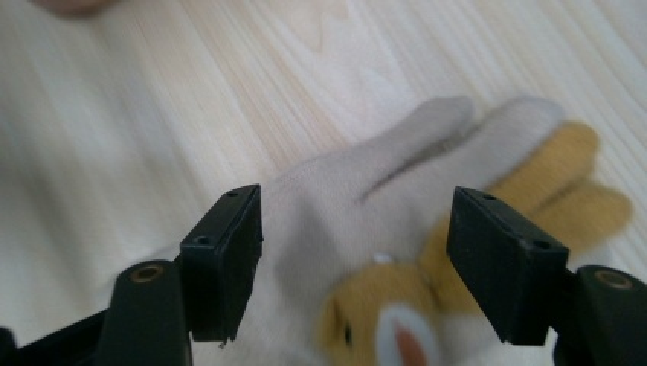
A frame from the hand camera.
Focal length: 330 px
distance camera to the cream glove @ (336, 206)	13.9 centimetres
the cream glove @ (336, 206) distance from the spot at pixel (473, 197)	6.2 centimetres
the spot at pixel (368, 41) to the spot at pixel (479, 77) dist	5.8 centimetres
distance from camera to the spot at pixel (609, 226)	11.5 centimetres
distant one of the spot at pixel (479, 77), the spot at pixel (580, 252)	The spot at pixel (479, 77)
